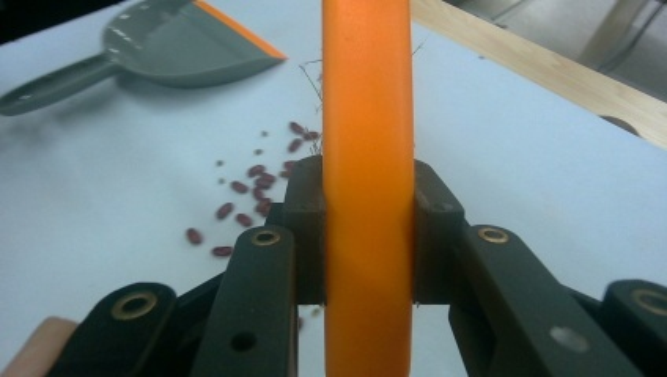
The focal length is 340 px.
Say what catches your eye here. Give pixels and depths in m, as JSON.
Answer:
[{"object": "dustpan", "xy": [172, 47], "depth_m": 0.394}]

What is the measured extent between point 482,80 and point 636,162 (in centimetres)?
15.6

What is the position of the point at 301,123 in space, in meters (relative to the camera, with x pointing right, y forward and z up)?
(-0.031, 0.330, 0.063)

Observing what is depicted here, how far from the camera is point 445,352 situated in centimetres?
21.7

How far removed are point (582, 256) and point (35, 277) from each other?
40.2 centimetres

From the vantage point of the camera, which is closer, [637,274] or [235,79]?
[637,274]

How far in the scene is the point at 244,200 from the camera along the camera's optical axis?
0.282 metres

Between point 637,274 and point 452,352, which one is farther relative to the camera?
point 637,274

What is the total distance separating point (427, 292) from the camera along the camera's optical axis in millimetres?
84

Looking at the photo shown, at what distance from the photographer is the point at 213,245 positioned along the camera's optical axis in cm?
25.9

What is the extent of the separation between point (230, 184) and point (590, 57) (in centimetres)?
153.4

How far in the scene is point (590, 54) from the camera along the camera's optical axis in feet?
4.195

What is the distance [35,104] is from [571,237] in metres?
0.463

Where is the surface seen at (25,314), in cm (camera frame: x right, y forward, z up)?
(-20.9, 23.2, -8.7)

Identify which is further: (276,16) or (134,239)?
(276,16)

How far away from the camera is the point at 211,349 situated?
1.83 inches

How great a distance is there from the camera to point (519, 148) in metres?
0.311

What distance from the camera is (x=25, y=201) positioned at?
0.283 m
